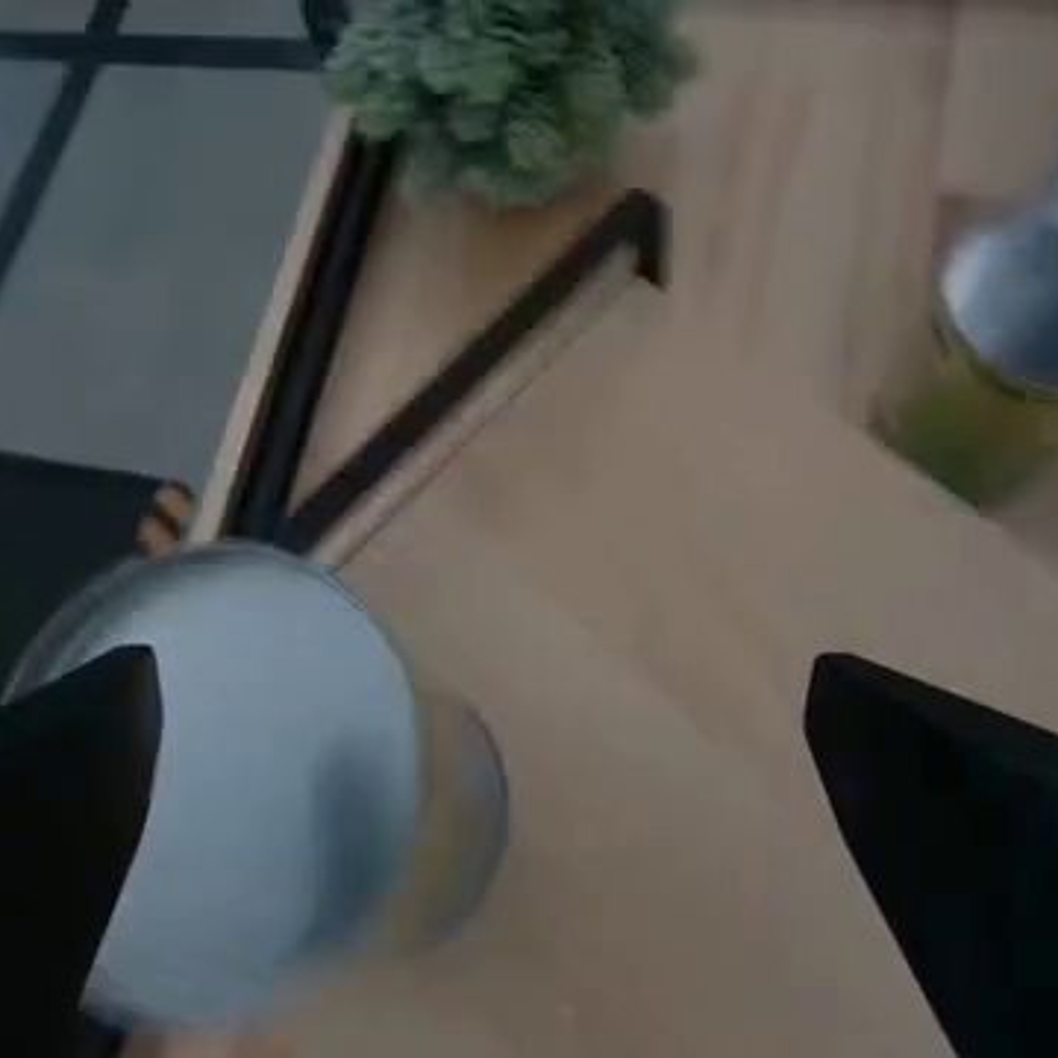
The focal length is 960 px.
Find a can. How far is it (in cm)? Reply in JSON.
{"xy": [327, 818], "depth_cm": 13.0}
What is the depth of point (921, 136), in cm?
41.4
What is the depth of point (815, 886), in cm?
20.2
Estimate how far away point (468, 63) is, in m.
0.335
